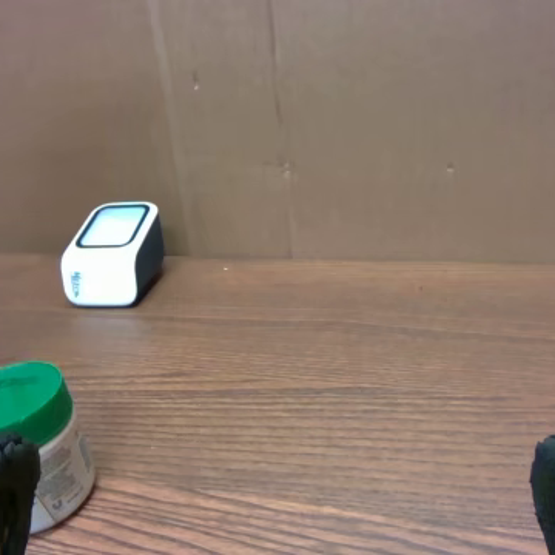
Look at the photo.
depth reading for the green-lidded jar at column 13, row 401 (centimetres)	28.6
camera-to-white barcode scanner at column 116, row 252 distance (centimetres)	55.2
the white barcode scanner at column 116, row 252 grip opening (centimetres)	11.1
